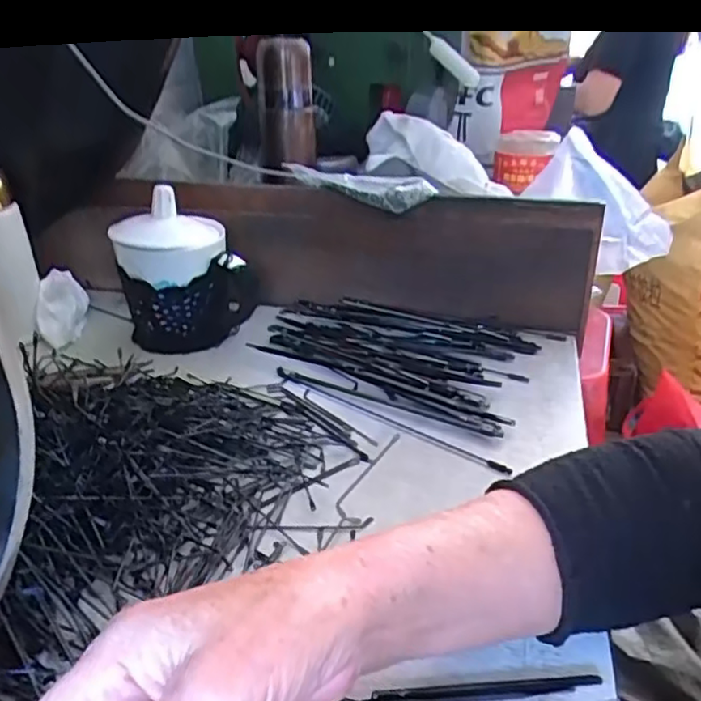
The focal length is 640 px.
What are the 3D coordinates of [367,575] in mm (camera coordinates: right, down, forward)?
(6, 79, 225)

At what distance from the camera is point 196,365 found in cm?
52.3

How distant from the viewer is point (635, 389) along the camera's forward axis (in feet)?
5.74

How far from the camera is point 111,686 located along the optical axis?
198 millimetres

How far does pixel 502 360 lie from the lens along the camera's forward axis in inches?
20.70

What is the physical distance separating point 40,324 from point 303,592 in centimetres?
43.9

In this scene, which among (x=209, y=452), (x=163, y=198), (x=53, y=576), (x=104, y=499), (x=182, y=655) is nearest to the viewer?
(x=182, y=655)

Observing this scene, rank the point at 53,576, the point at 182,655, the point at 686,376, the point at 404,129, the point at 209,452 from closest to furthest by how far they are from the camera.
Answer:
the point at 182,655
the point at 53,576
the point at 209,452
the point at 404,129
the point at 686,376

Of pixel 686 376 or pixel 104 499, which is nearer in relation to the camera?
pixel 104 499

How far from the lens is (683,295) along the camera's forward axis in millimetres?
1587

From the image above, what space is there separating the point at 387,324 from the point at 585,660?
1.090 ft

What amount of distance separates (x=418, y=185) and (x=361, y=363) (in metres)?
0.16

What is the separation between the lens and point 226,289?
0.52 m

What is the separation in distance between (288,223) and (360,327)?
117mm

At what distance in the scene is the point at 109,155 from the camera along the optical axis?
571 millimetres

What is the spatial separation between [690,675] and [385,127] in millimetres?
623

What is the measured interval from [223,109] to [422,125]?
0.23 metres

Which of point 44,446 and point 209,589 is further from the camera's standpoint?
point 44,446

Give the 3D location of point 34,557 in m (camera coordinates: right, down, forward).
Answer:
(-0.150, 0.098, 0.304)

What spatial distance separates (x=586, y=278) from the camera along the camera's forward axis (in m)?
0.60

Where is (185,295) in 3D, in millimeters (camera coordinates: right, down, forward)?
(-133, -45, 517)

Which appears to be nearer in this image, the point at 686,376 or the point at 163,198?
the point at 163,198

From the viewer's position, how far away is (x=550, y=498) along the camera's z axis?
0.910 ft
